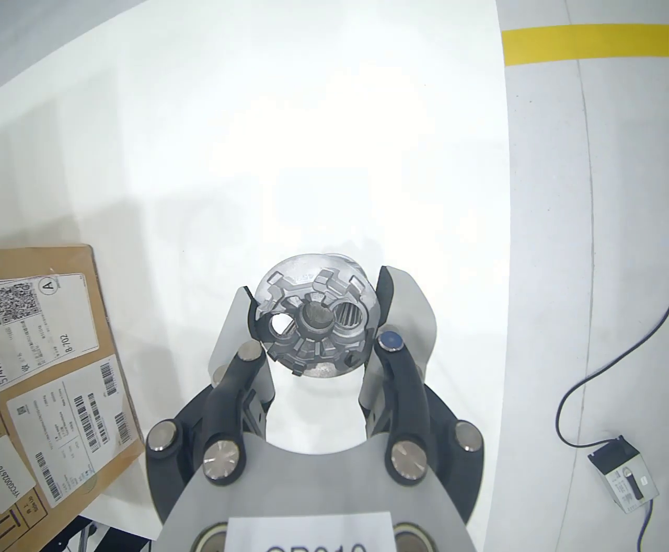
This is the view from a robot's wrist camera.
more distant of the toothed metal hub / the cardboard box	the cardboard box
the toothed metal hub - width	1.9 in
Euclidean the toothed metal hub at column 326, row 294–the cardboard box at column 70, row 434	10.7 in
